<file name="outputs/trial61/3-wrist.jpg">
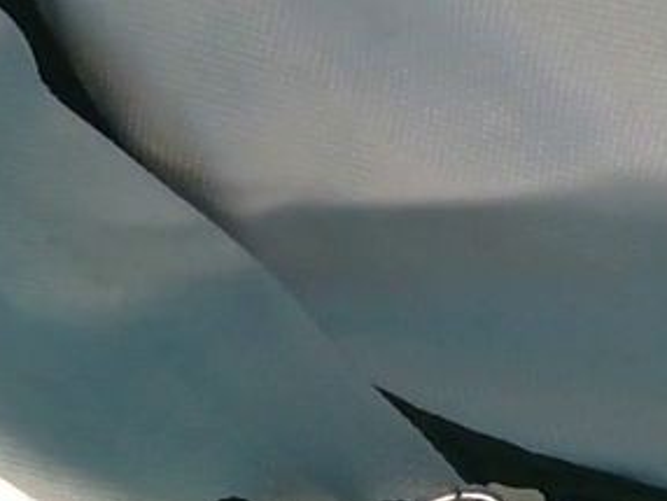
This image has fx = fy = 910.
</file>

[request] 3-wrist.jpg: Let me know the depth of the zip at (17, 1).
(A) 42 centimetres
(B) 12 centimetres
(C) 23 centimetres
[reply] (B)
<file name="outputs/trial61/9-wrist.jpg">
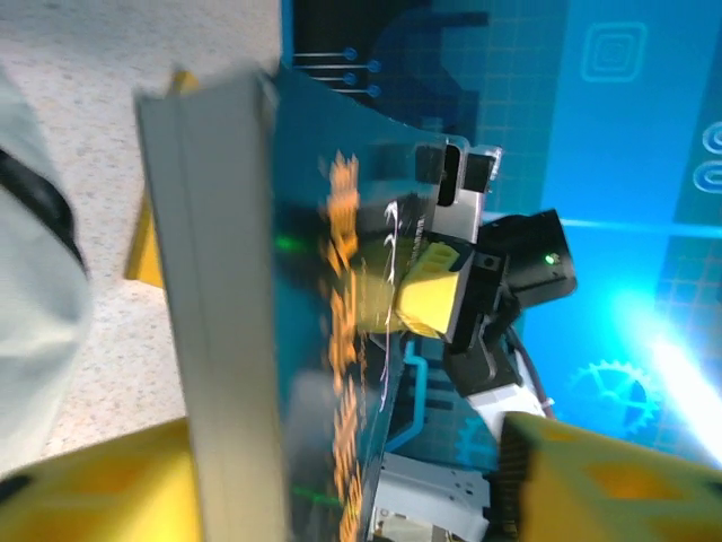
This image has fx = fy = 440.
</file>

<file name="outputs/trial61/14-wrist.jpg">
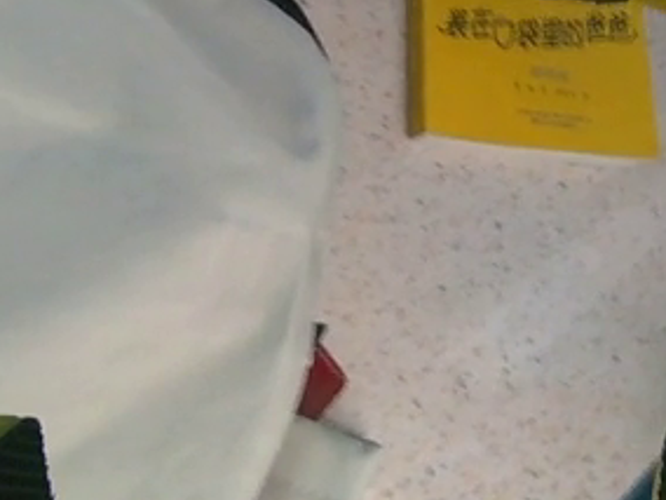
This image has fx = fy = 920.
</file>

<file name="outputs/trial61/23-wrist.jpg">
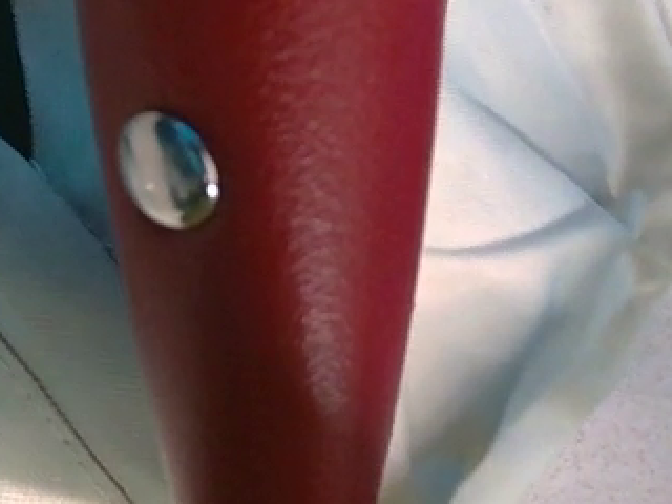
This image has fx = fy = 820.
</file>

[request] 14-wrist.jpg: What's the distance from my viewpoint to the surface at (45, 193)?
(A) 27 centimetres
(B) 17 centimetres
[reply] (A)
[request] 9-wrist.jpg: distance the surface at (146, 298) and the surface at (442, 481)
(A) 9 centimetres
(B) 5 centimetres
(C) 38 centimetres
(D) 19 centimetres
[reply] (C)
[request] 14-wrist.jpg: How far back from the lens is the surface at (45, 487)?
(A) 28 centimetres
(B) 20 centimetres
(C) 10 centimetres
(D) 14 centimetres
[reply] (C)
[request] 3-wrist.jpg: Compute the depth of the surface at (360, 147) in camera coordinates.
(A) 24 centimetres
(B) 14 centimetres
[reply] (B)
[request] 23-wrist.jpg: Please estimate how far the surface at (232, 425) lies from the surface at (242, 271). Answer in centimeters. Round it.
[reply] 1 centimetre
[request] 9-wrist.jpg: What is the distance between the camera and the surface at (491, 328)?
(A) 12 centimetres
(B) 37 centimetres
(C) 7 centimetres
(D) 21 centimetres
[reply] (B)
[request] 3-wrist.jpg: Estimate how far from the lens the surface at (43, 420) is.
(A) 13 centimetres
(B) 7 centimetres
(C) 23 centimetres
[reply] (A)
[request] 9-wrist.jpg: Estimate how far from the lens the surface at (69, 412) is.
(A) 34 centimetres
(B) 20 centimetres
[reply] (A)
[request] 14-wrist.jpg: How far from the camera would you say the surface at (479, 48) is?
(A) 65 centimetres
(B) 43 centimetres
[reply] (B)
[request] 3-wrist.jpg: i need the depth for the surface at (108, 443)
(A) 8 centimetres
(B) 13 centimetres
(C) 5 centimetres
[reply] (B)
